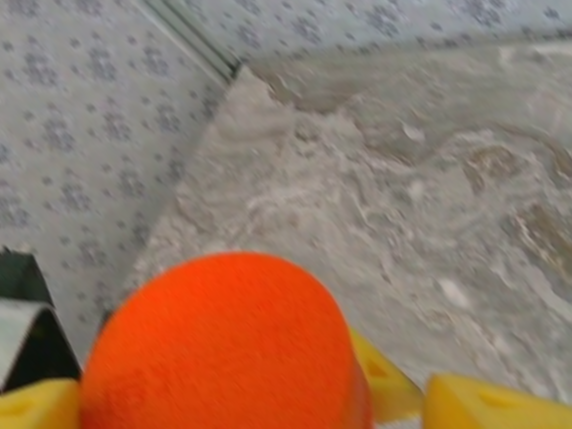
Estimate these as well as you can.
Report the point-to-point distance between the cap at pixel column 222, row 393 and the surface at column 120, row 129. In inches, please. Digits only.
29
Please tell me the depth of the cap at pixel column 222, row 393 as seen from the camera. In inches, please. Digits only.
3
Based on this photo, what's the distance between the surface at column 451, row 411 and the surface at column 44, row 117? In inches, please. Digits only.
28
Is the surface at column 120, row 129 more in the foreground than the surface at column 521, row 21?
No
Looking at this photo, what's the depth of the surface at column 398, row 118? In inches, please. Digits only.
23
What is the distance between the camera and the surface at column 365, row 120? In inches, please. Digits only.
24
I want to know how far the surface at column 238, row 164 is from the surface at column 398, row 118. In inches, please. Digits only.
9
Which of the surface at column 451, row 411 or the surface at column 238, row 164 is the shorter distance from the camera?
surface at column 451, row 411
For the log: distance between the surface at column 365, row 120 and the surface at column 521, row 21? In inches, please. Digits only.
7
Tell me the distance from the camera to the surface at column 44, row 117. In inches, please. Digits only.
27
